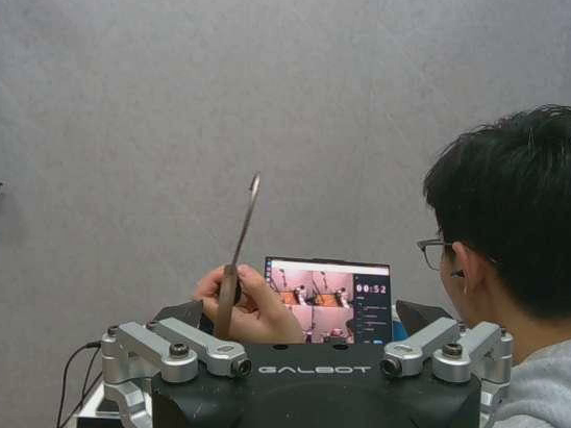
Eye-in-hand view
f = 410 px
| point [398, 61] observed depth | 1.26 metres |
| point [6, 3] distance to camera | 1.14 metres |
| 3D distance between point [407, 196] and point [226, 159] | 0.58 metres |
| Euclidean distance point [398, 61] to point [6, 3] | 1.16 metres |
| sensor-to-point [123, 297] distance | 1.23 metres |
